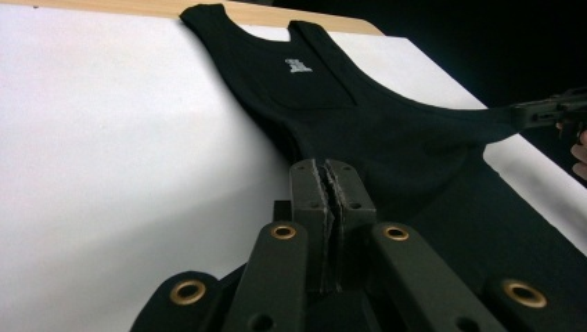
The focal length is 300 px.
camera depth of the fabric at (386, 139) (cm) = 30.1
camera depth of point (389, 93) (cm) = 36.4
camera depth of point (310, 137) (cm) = 25.3
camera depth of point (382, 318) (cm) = 6.7
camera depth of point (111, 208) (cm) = 15.5
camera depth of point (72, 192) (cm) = 15.2
